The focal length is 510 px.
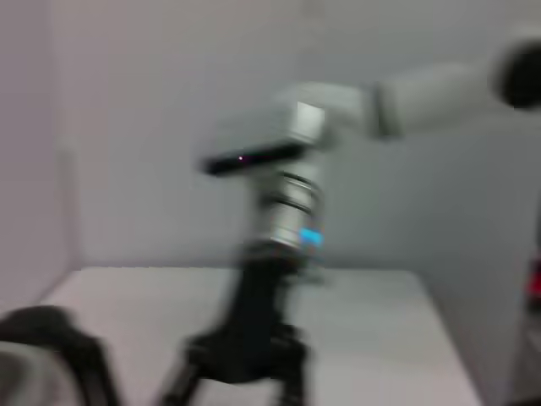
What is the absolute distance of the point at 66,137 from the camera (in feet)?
2.681

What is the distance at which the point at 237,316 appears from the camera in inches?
15.68

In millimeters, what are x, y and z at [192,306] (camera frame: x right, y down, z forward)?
(-105, 146, 753)

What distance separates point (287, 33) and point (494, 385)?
0.709 meters

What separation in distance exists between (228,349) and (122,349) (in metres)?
0.318

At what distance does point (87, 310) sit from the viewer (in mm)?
751

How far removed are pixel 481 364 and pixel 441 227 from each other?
0.272 meters

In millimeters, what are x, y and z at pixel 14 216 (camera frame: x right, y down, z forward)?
(-338, 13, 705)

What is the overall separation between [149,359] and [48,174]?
0.337 m

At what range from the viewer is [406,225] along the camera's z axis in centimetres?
84.4

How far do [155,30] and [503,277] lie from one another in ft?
2.236

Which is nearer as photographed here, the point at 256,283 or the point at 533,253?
the point at 256,283

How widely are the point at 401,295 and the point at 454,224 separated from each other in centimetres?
16.3

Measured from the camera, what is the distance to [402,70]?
2.537ft

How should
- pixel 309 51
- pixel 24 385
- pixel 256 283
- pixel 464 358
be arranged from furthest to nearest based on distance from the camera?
pixel 464 358
pixel 309 51
pixel 256 283
pixel 24 385

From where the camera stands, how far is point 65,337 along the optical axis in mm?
467

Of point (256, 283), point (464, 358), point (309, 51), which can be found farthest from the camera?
point (464, 358)

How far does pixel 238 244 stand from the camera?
2.844ft

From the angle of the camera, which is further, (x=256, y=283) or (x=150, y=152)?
(x=150, y=152)

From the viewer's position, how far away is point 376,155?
811 millimetres

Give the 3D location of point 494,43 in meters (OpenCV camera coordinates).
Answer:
(0.334, -0.238, 0.757)

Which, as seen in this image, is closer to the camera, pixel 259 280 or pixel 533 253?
pixel 259 280

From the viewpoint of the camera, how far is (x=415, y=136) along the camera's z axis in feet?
2.622
